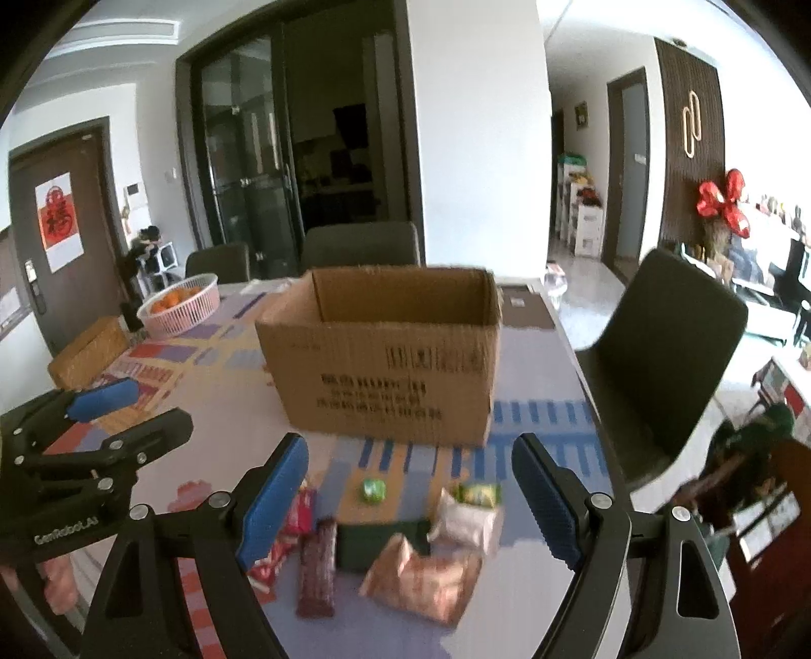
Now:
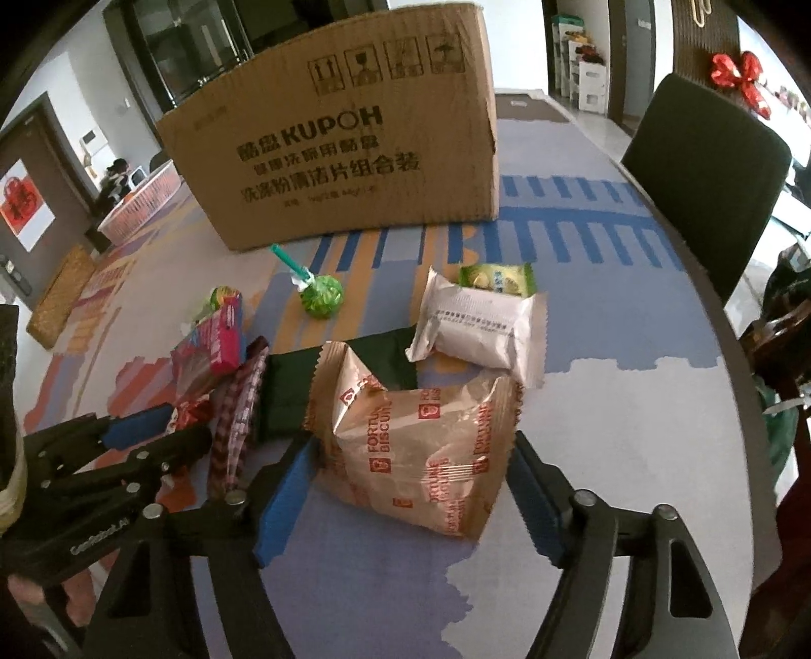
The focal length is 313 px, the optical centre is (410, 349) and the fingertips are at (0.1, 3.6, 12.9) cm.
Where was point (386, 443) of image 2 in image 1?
[421, 581]
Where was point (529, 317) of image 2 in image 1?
[493, 521]
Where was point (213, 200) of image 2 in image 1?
[289, 392]
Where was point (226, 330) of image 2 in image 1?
[304, 509]
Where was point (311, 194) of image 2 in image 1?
[367, 416]
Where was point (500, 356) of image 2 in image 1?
[474, 541]
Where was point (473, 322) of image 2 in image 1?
[463, 524]
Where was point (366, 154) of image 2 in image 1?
[410, 405]
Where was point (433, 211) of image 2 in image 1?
[445, 440]
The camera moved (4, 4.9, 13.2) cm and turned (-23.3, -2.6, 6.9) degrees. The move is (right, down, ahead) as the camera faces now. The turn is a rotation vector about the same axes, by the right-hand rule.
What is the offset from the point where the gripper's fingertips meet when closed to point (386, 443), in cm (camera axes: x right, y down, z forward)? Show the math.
Match in image 1: (421, 581)
Lens distortion: too large to triangulate
Depth by eye ≈ 9.5 cm
Right of the camera ≈ -0.7 cm
Down from the camera ≈ 3.0 cm
From the fingertips = (right, down, depth) - fingertips = (-0.7, 3.0, 9.5) - (0.1, 3.6, 12.9) = (-0.8, -0.6, -3.4) cm
If I closed now, would that point be between the fingertips? maybe
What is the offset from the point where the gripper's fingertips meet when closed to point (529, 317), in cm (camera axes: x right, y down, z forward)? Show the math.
Match in image 1: (493, 521)
Lens distortion: too large to triangulate
Depth by eye ≈ 13.5 cm
Right of the camera ≈ 5.4 cm
Down from the camera ≈ -1.5 cm
From the fingertips = (right, down, depth) - fingertips = (5.4, -1.5, 13.5) - (0.1, 3.6, 12.9) = (5.3, -5.1, 0.6) cm
If I closed now, would that point be between the fingertips? no
